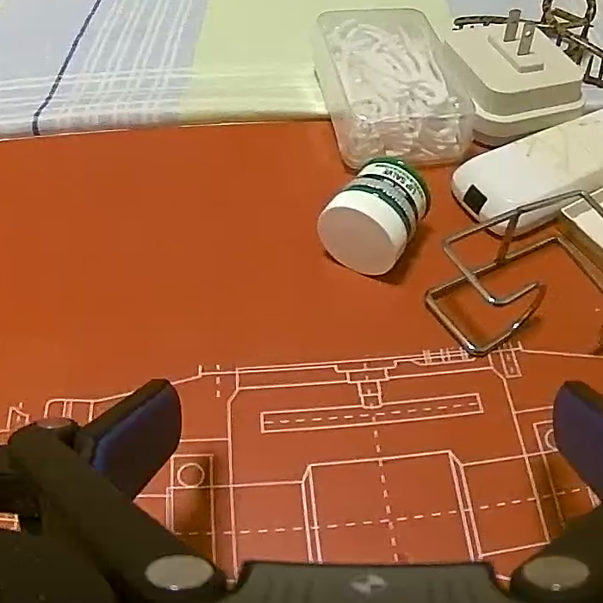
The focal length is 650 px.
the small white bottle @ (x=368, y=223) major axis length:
4.2 centimeters
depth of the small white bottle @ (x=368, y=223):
21.6 centimeters
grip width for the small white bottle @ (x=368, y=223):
2.9 centimeters
